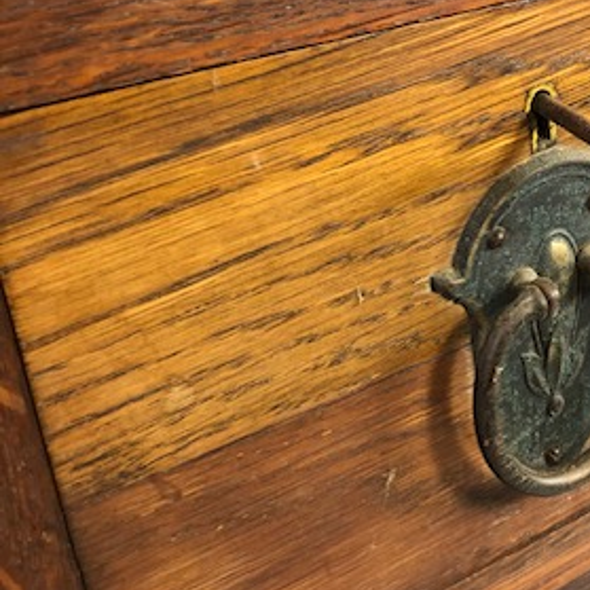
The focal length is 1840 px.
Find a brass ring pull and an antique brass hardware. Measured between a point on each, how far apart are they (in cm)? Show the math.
Brass ring pull: pixel (540, 309), depth ≈ 49.4 cm
Antique brass hardware: pixel (555, 309), depth ≈ 49.6 cm
Offset across the image ≈ 0.4 cm
Depth offset = 49.6 − 49.4 = 0.2 cm
Distance = √(offset across the image² + depth offset²) = √(0.4² + 0.2²) = 0.4 cm
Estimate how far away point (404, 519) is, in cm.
52.8
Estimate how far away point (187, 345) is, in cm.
46.2
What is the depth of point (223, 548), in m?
0.489
